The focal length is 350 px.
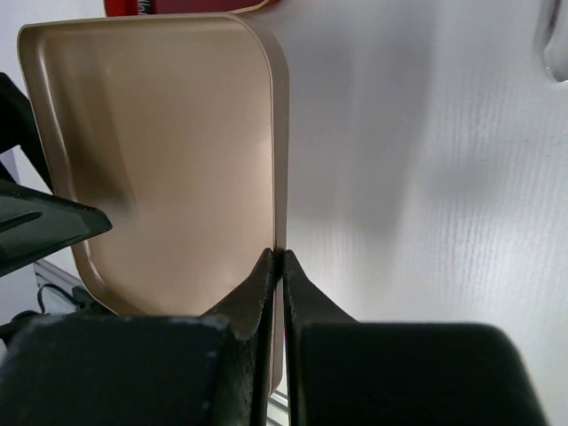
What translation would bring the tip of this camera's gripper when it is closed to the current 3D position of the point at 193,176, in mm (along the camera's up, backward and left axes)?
(37, -30, 44)

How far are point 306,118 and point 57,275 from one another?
25.85 inches

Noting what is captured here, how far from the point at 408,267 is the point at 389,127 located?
0.100 meters

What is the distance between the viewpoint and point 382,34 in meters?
0.224

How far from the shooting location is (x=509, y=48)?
7.34 inches

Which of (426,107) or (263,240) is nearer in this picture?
(263,240)

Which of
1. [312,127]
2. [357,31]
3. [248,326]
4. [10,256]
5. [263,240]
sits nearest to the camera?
[248,326]

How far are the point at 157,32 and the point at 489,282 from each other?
0.778ft

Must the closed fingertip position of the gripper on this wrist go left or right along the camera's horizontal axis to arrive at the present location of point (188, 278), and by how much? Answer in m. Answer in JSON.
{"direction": "left", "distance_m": 0.056}

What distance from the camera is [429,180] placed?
227 millimetres

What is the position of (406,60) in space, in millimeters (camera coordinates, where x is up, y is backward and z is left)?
(96, -219, -77)

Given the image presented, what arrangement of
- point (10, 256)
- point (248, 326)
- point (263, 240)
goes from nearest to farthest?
point (248, 326) < point (263, 240) < point (10, 256)

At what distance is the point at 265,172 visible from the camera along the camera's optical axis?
0.157 m

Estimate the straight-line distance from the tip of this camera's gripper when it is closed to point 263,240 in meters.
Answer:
0.023

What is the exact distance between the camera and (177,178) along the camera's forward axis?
186 millimetres

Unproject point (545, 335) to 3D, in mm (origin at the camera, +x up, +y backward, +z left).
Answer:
(-74, -208, -157)

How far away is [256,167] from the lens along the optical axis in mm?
158

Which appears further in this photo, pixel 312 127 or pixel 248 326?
pixel 312 127

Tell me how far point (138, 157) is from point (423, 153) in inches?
6.95

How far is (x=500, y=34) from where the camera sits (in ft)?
0.615

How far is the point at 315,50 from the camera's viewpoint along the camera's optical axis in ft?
0.832

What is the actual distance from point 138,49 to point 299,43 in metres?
0.131

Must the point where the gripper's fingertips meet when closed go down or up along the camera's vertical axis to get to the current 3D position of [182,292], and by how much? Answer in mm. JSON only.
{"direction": "down", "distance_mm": 32}

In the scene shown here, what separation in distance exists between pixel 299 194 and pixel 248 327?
22.7 centimetres

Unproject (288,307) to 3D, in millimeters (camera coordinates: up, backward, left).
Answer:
(-23, -86, -1)

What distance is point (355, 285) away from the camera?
0.280m
